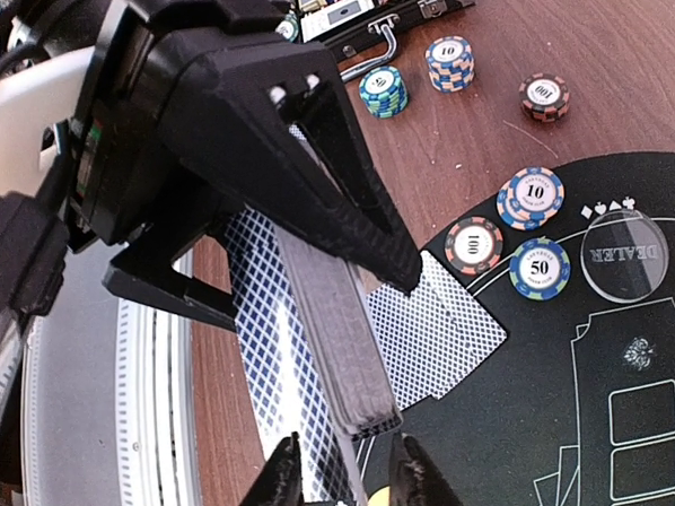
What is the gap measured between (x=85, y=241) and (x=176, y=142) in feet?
0.246

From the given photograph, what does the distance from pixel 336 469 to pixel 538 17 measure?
1.284 feet

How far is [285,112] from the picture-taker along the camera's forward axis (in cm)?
9.4

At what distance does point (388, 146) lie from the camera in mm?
318

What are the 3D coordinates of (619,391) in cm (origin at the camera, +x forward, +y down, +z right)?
(17.5, 8.3, 16.7)

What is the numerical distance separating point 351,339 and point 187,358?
0.324m

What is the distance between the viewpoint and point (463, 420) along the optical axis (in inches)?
8.56

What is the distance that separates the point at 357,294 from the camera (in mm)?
94

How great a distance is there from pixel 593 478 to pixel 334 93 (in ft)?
0.798

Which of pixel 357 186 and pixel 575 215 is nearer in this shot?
pixel 357 186

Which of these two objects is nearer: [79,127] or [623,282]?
[79,127]

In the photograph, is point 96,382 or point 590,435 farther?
point 96,382

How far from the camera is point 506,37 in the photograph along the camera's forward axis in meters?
0.294

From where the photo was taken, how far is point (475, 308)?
235 millimetres

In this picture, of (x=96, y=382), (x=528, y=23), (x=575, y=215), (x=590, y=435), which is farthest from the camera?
(x=96, y=382)

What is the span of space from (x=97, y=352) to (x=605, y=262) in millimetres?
566

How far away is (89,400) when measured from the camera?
0.422 meters

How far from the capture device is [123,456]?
0.357 meters

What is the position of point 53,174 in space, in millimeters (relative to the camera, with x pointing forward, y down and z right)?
(76, -19, -71)

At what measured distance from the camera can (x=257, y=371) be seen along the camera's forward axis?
112mm

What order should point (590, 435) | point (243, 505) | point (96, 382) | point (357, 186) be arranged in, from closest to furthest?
1. point (243, 505)
2. point (357, 186)
3. point (590, 435)
4. point (96, 382)

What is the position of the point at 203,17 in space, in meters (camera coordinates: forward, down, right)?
(0.073, -0.054, -0.031)

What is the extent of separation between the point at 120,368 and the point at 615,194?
0.525 m
